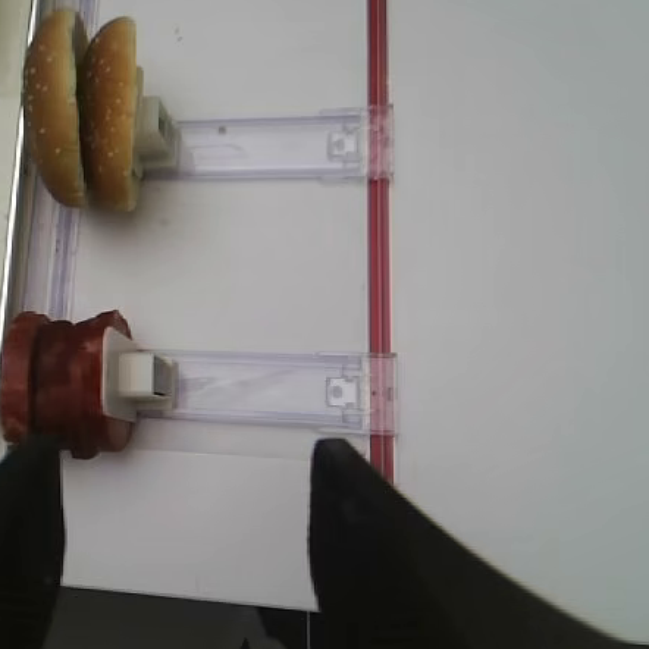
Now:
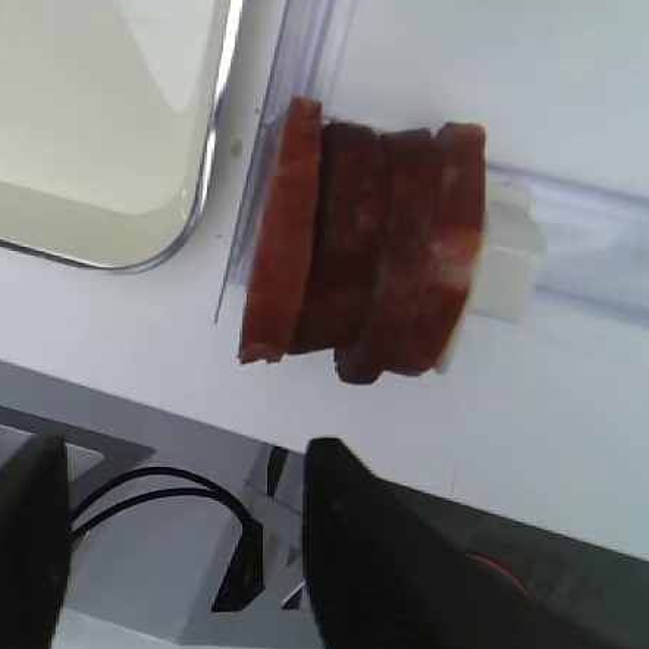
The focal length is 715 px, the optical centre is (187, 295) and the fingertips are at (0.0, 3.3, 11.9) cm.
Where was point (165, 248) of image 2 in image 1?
out of view
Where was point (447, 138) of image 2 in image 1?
[97, 318]
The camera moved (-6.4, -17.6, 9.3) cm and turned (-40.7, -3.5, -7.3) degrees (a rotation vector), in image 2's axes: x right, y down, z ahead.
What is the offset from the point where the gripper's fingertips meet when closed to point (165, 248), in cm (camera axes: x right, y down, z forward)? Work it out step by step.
In image 1: out of view, so can't triangulate
Depth by eye ≈ 20.3 cm
Right of the camera = (x - centre x) * depth / focal length = (165 - 187) * 20.3 / 715 = -0.6 cm
Down from the camera = (y - centre y) * depth / focal length = (248 - 295) * 20.3 / 715 = -1.3 cm
From the fingertips = (right, down, depth) - fingertips = (-0.6, -1.3, 20.3) - (0.0, 3.3, 11.9) = (-0.6, -4.6, 8.4) cm
Would closing now pinch that exact spot? no
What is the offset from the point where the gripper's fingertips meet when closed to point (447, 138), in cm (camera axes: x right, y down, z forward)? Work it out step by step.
In image 1: (97, 318)
Lens distortion: small
With the camera's turn undone = (97, 318) rotated by (40.7, 3.5, 7.3) degrees = (161, -291)
Shift in y = -291 - 138 = -429 px
Pixels from centre = -291 - 295 = -586 px
Depth = (focal length * move down - pixels from centre * move ahead) / shift = (715 * (-17.6) - (-586) * 9.3) / (-429) = (-12584 - (-5449.8)) / (-429) = -7134.2 / (-429) = 16.6 cm
Right of the camera = (x - centre x) * depth / focal length = (447 - 187) * 16.6 / 715 = 6.0 cm
Down from the camera = (y - centre y) * depth / focal length = (138 - 295) * 16.6 / 715 = -3.6 cm
From the fingertips = (right, down, depth) - fingertips = (6.0, -3.6, 16.6) - (0.0, 3.3, 11.9) = (6.0, -6.9, 4.7) cm
Would closing now pinch that exact spot? no
